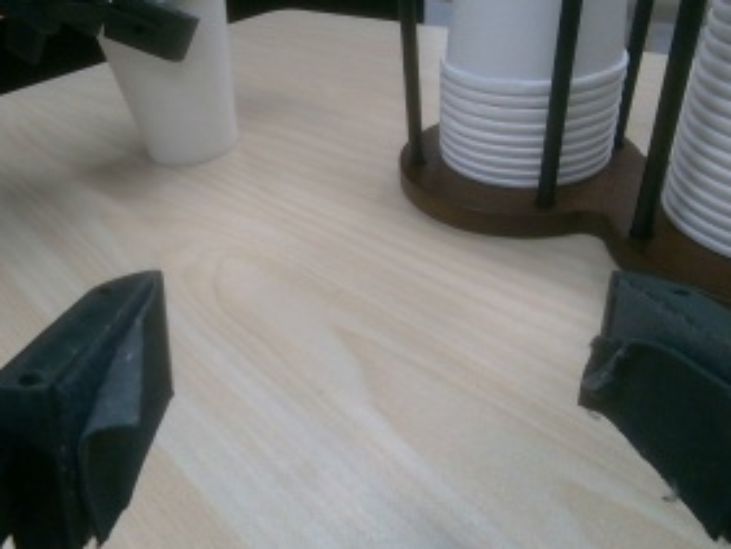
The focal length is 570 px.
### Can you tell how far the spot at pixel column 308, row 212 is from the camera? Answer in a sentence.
The estimated depth of the spot at pixel column 308, row 212 from the camera is 0.263 m.

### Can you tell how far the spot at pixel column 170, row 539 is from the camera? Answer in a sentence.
The estimated depth of the spot at pixel column 170, row 539 from the camera is 0.140 m.

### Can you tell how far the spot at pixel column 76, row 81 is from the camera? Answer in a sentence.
The estimated depth of the spot at pixel column 76, row 81 from the camera is 0.461 m.

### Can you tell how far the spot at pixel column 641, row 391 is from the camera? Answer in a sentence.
The estimated depth of the spot at pixel column 641, row 391 from the camera is 0.088 m.

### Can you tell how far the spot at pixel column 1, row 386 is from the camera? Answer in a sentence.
The estimated depth of the spot at pixel column 1, row 386 from the camera is 0.060 m.

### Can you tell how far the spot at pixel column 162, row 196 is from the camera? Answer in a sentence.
The estimated depth of the spot at pixel column 162, row 196 from the camera is 0.287 m.

